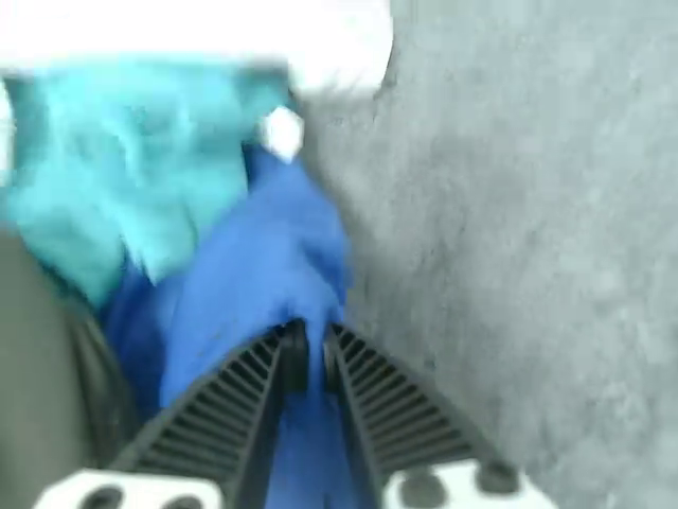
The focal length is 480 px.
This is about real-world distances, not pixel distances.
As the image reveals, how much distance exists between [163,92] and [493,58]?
161 mm

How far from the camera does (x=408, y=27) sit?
0.762 feet

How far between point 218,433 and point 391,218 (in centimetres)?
13.5

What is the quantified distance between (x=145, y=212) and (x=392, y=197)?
4.09 inches

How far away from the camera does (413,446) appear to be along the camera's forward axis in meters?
0.08

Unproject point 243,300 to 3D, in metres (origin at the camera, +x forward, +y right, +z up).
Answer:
(0.128, -0.025, -0.012)

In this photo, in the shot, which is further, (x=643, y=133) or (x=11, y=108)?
(x=643, y=133)

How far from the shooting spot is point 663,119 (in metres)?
0.23

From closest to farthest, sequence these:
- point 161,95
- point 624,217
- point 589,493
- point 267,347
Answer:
point 267,347 < point 161,95 < point 589,493 < point 624,217

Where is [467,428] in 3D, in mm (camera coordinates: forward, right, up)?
(84, 23, -31)

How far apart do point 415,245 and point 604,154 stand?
0.10 metres

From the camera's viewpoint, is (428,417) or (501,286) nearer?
(428,417)

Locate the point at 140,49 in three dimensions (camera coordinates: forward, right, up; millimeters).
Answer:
(149, -61, 64)

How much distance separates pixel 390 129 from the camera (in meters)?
0.22

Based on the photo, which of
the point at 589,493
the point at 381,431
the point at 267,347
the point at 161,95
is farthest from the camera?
the point at 589,493

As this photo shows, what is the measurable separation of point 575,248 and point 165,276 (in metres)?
0.17

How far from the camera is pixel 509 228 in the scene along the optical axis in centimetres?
20.9

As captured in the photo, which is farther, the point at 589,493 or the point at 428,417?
the point at 589,493

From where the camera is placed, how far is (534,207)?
0.21 m

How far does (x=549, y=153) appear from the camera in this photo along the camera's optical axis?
8.68 inches

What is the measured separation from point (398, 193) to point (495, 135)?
55 millimetres

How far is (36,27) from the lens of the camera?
0.14m

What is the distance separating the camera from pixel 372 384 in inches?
3.89
